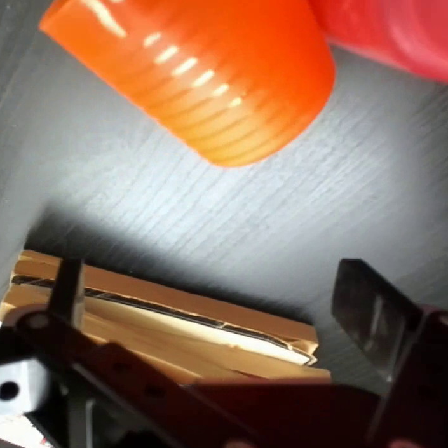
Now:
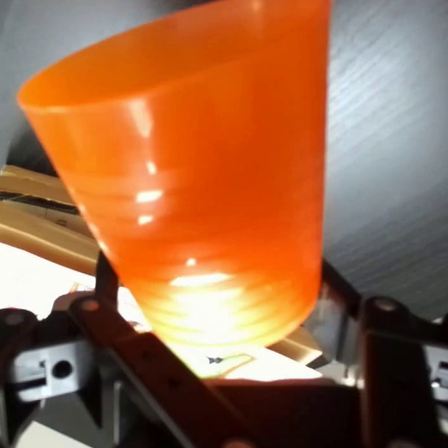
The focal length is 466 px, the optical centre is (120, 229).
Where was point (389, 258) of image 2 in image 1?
hidden
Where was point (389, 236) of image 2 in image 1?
hidden
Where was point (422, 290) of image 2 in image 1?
hidden
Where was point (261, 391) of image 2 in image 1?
on the gripper
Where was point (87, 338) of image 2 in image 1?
on the gripper
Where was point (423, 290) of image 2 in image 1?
hidden
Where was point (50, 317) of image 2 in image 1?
on the gripper
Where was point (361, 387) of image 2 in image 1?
on the gripper
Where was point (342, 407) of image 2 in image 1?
on the gripper
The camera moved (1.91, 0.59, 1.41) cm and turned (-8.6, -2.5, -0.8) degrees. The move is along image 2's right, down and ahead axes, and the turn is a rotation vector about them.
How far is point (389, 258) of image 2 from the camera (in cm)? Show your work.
In image 1: hidden, so can't triangulate
Depth ≈ 25.7 cm
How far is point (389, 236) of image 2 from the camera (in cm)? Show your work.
In image 1: hidden, so can't triangulate
Depth ≈ 24.8 cm
